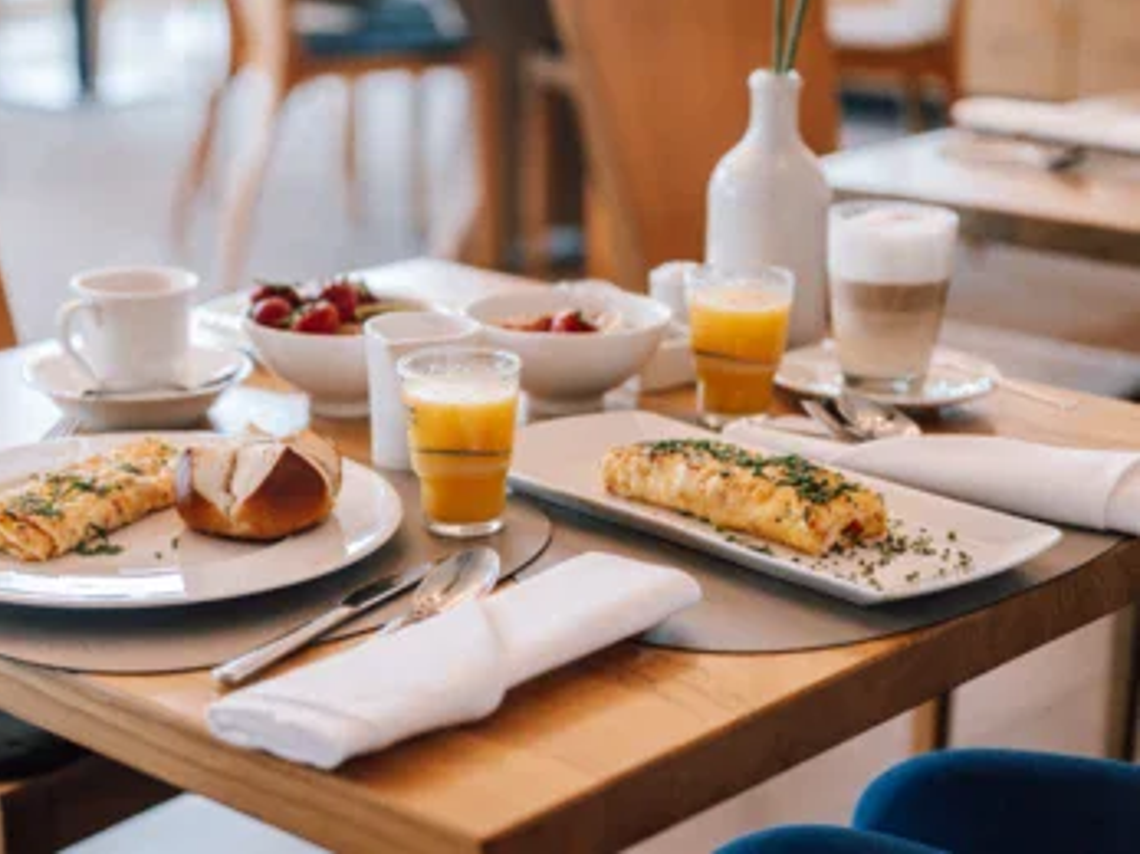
Operator: What gripper opening do I need for the white ceramic vase, in m?
Robot: roughly 0.08m
Operator: Checking: how far is the white ceramic vase from my camera right now, in m?
Robot: roughly 2.29m
Operator: Can you estimate how long the white ceramic vase is, in m?
Robot: roughly 0.18m
Operator: Need to know how long the white plate at <842, 579> is before moving on. (Unit: m)
Robot: roughly 0.29m
Operator: Length of the white saucer at <931, 395> (longest side), in m?
Robot: roughly 0.14m
